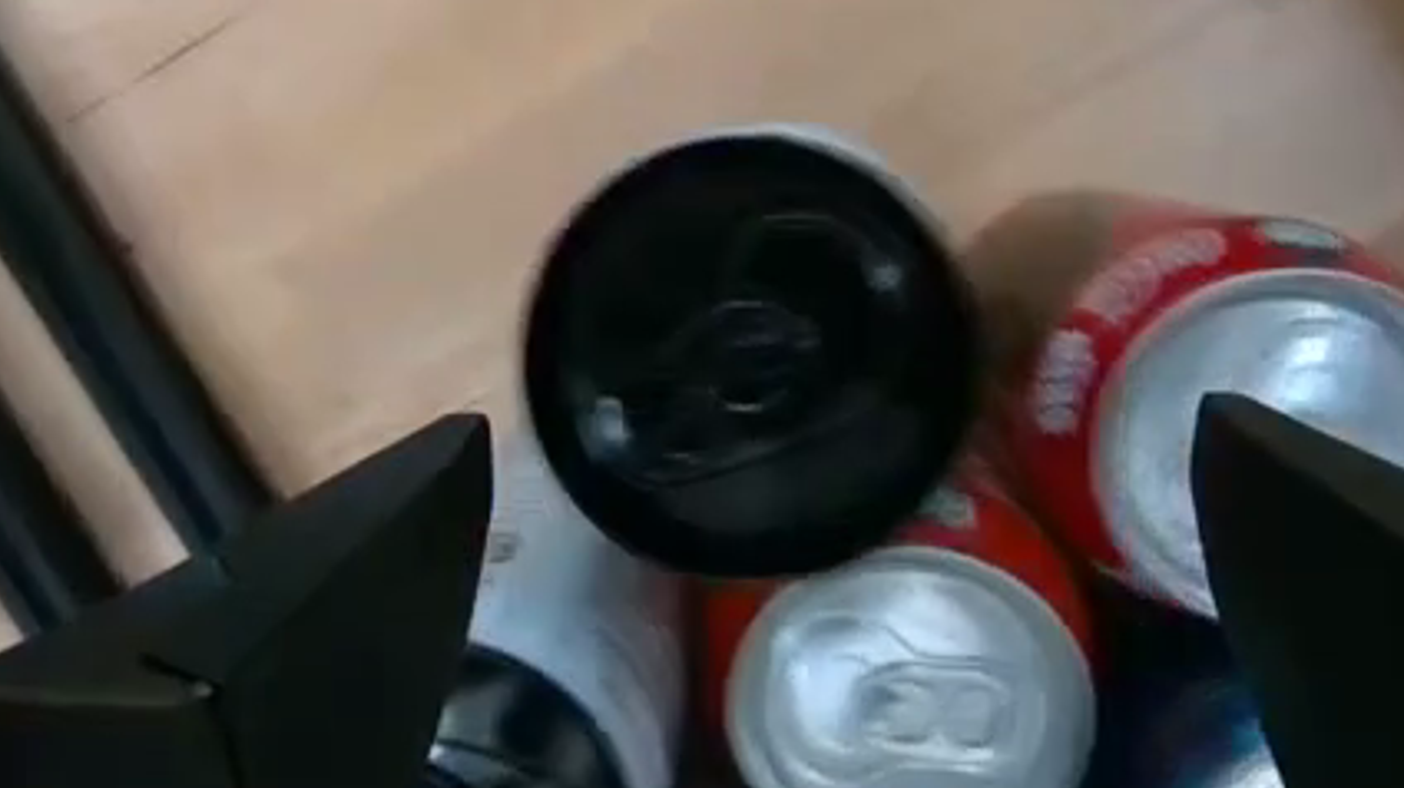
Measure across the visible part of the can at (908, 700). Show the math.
Real size ≈ 5.7 cm
Edge pixels: (744, 776), (1087, 618)
Size in pixels = √((1087 − 744)² + (776 − 618)²) = 378 px
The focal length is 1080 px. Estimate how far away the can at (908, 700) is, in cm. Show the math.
Depth = focal length × real size ÷ size in pixels = 1080 × 5.7 ÷ 378 = 16.3 cm
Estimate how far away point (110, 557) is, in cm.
29.2
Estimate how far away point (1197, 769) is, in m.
0.162
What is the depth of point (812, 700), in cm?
16.2
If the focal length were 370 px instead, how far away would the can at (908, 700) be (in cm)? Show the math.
Depth = focal length × real size ÷ size in pixels = 370 × 5.7 ÷ 378 = 5.6 cm
